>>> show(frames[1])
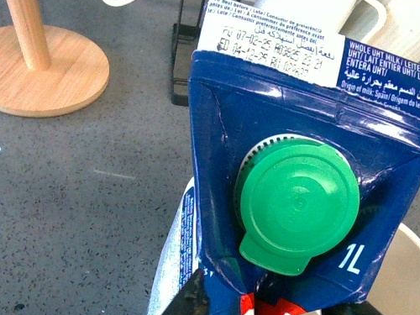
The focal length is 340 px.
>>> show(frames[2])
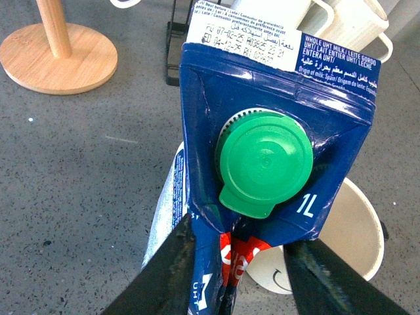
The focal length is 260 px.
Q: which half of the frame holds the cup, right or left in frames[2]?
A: right
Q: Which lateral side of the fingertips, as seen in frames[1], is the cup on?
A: right
